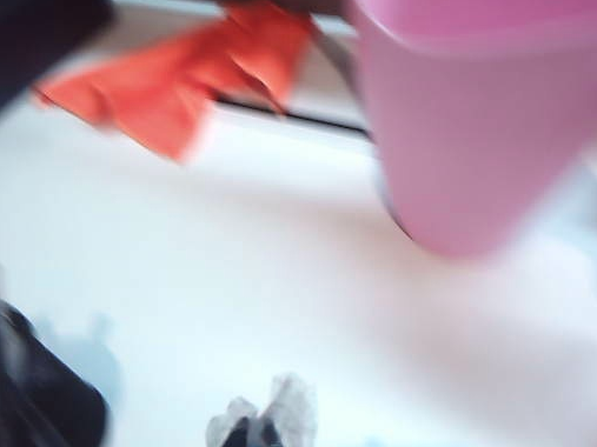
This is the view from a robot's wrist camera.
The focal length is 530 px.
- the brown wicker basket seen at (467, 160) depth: No brown wicker basket in view
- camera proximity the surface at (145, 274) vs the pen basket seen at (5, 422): The pen basket seen at (5, 422)
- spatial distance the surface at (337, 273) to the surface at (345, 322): 40 mm
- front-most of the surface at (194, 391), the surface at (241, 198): The surface at (194, 391)
